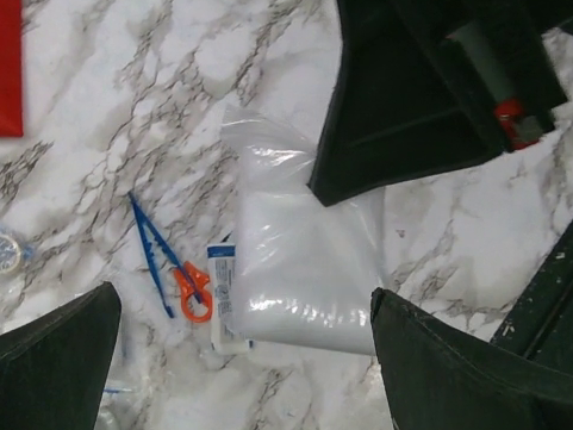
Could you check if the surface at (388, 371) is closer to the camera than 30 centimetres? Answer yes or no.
Yes
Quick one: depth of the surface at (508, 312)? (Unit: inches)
Around 15.3 inches
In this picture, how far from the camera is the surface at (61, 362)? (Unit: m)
Around 0.108 metres
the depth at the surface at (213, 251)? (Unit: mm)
Around 355 millimetres
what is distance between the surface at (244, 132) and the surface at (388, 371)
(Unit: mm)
Around 126 millimetres
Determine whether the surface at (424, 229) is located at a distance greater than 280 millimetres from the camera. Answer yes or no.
Yes
